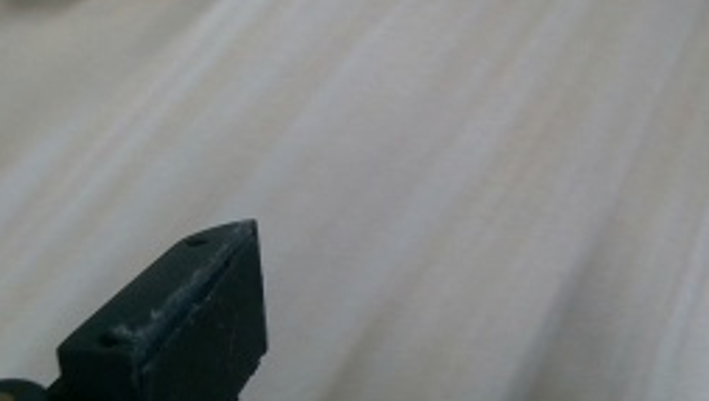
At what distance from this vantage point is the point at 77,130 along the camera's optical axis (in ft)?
0.530

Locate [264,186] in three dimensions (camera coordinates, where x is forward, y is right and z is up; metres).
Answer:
(0.153, -0.021, 0.003)

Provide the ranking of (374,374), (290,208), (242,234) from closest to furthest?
(242,234)
(374,374)
(290,208)

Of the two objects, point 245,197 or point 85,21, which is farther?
point 85,21

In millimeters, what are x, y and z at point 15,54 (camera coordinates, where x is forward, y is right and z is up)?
(174, -86, 38)

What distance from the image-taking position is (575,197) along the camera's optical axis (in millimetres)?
149

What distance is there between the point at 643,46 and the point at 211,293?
6.10 inches

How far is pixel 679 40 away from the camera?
0.175 m

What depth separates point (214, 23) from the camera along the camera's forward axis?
0.179m

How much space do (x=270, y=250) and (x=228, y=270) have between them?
0.066 metres

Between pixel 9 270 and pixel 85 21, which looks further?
pixel 85 21

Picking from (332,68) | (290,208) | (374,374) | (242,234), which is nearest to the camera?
(242,234)

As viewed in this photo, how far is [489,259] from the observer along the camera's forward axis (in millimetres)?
141

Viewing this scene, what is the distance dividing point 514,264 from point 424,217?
24 mm

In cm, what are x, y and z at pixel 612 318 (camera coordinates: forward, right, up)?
(13.3, 6.0, -2.7)

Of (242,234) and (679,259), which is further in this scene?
(679,259)

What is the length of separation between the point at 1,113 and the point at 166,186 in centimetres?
4.7

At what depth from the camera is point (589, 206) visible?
14.7cm

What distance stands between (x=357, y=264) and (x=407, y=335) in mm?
20

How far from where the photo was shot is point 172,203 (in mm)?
151

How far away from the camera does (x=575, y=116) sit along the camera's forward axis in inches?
6.35

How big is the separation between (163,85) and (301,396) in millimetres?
89

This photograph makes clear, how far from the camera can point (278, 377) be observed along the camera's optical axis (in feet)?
0.426
